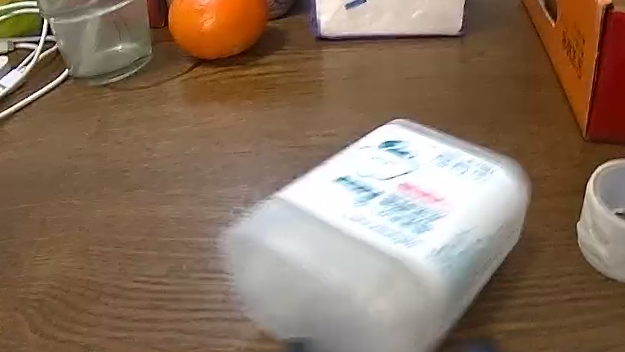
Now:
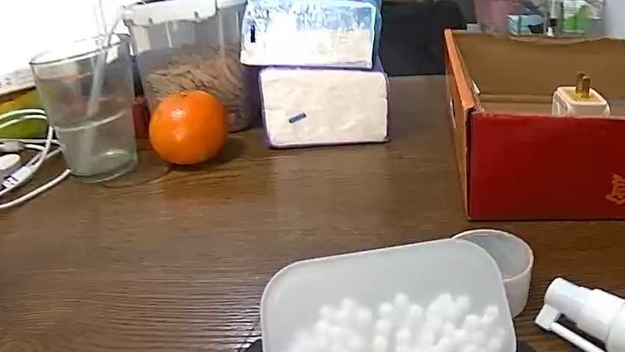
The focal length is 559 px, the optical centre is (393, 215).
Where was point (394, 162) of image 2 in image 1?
[476, 61]
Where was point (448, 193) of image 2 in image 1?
[550, 103]
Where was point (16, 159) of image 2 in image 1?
[4, 62]
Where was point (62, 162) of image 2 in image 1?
[60, 62]
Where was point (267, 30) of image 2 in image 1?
out of view
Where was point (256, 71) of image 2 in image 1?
out of view
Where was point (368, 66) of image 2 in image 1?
out of view
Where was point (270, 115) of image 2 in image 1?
out of view
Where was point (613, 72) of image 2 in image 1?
out of view
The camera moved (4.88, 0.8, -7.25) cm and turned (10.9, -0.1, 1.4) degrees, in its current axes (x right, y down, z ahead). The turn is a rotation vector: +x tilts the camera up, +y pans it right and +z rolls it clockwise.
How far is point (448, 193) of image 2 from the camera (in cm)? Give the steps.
In image 1: (550, 103)
Lens distortion: too large to triangulate
Depth by eye ≈ 36.7 cm
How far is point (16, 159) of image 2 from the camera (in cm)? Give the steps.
In image 1: (4, 62)
Lens distortion: too large to triangulate
Depth by eye ≈ 43.2 cm
